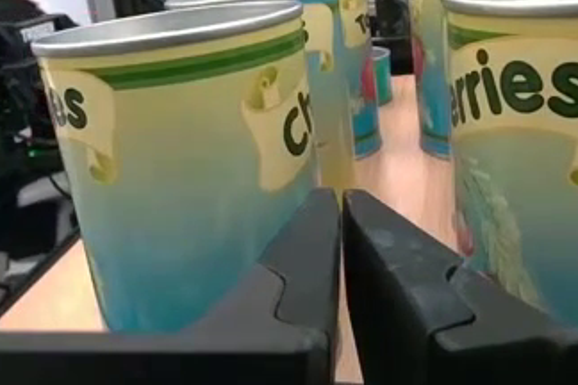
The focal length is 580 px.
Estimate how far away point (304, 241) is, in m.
0.082
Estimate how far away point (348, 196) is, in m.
0.102
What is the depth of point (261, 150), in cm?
13.2
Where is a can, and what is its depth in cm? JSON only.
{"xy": [177, 86], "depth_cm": 12.1}
